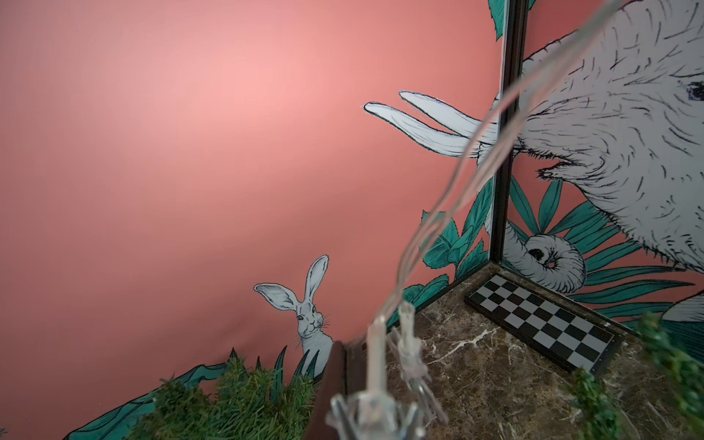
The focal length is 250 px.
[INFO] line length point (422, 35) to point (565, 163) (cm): 46.4
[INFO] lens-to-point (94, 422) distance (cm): 41.4
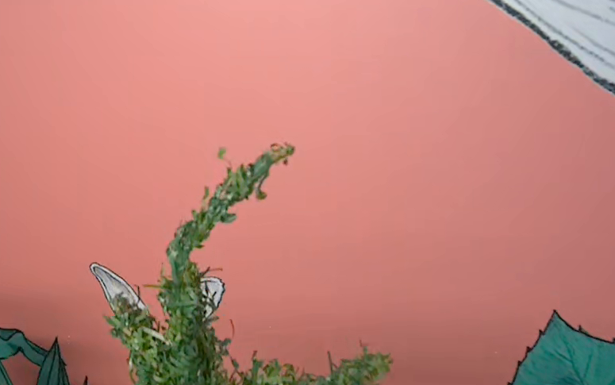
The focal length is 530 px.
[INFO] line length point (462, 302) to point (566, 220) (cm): 9.7
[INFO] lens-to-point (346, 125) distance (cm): 48.9
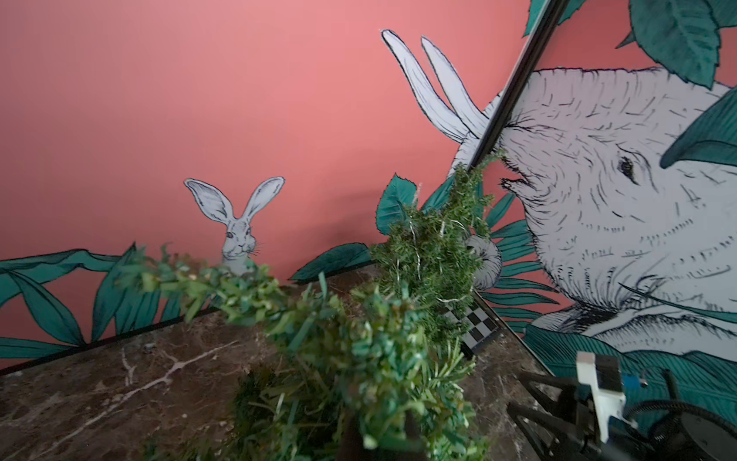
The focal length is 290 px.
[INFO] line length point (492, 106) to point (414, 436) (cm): 86.8
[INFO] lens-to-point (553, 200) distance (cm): 73.0
